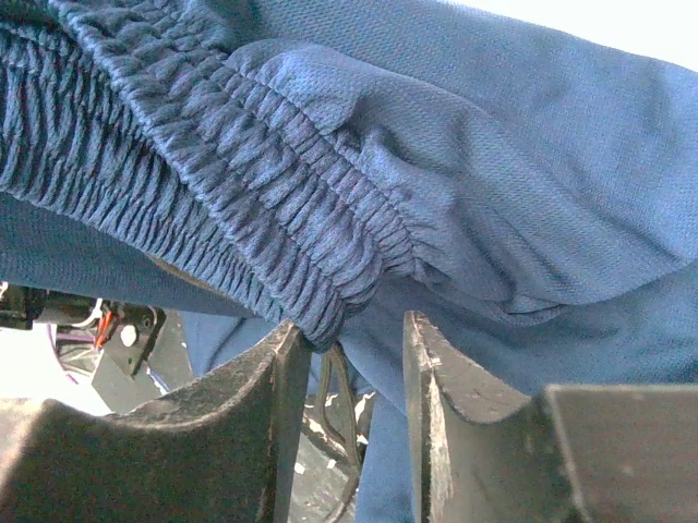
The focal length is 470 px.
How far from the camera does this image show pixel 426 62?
181 mm

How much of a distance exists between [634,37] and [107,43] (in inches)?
9.37

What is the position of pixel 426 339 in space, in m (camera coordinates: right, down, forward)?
(0.018, 0.018, 0.110)

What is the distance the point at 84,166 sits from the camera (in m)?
0.148

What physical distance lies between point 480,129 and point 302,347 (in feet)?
0.319

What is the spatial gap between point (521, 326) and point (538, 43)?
0.407 ft

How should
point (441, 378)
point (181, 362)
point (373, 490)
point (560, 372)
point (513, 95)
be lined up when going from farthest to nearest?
point (181, 362)
point (373, 490)
point (560, 372)
point (513, 95)
point (441, 378)

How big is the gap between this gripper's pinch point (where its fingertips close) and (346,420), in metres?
0.185

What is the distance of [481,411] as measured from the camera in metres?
0.066

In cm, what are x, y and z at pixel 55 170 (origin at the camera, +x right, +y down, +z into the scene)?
(-8.7, -2.7, 14.5)

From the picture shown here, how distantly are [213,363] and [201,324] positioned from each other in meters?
0.030

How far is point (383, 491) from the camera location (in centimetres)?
27.0

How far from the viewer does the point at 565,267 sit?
182 millimetres

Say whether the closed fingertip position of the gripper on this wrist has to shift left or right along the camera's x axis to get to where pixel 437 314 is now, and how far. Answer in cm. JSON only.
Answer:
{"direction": "right", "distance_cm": 4.2}

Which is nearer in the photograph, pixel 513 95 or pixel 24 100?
pixel 24 100

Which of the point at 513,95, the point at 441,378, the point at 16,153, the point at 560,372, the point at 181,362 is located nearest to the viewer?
the point at 441,378

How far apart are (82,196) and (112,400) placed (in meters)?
0.372

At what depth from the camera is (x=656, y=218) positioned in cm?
17.0

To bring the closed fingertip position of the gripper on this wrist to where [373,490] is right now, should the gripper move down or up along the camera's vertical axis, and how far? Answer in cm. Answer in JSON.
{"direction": "down", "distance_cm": 11.5}

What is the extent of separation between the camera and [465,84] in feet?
0.597

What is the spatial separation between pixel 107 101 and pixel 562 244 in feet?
0.533

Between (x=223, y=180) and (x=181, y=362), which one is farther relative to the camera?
(x=181, y=362)

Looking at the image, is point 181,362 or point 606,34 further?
point 181,362

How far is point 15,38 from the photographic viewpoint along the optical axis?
0.140 m

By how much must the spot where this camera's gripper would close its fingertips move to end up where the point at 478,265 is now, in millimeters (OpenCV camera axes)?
(49, -18, 35)

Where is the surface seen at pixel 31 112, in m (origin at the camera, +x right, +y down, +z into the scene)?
(-0.090, -0.042, 0.140)

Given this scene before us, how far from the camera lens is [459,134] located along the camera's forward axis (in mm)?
164
